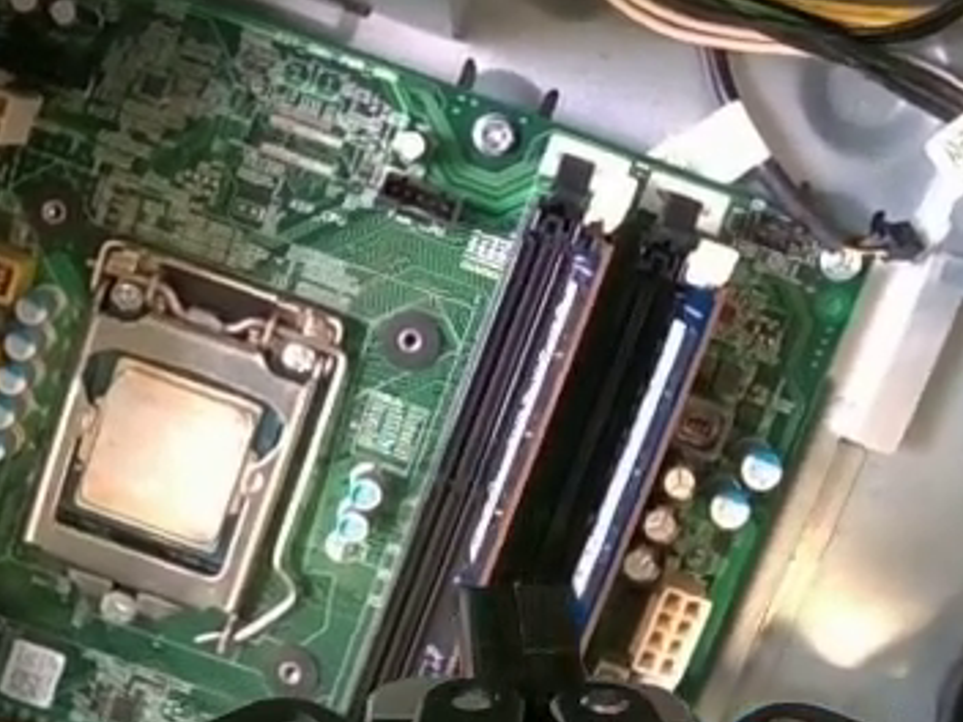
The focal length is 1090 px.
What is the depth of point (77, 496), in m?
0.217
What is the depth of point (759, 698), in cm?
24.0
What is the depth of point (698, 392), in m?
0.214
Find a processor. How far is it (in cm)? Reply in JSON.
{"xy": [168, 458], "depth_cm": 21.5}
